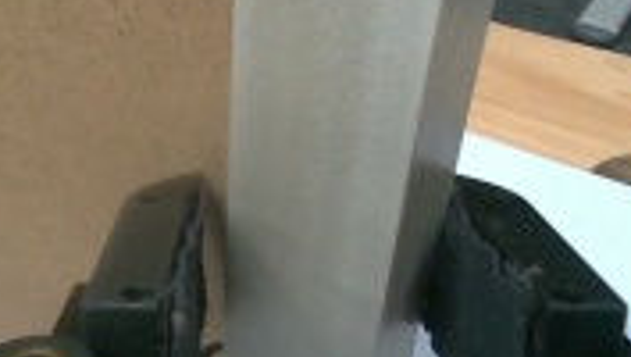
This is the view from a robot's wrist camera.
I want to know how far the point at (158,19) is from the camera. That's 9.2 centimetres.
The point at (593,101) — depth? Depth: 35.5 centimetres.
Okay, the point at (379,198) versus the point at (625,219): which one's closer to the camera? The point at (379,198) is closer to the camera.
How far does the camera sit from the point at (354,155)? The camera is 8.1 centimetres from the point at (354,155).
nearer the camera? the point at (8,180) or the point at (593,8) The point at (8,180) is nearer the lens.
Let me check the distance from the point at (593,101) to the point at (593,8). approx 109.5 centimetres
